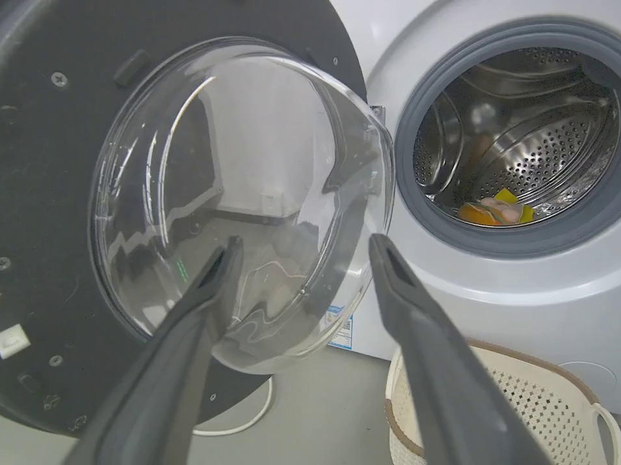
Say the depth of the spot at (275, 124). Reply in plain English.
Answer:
The spot at (275, 124) sits about 261 millimeters away.
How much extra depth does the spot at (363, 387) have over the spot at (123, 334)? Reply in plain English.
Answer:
436 millimeters.
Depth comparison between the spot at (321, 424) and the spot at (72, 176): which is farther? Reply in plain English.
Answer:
The more distant is the spot at (321, 424).
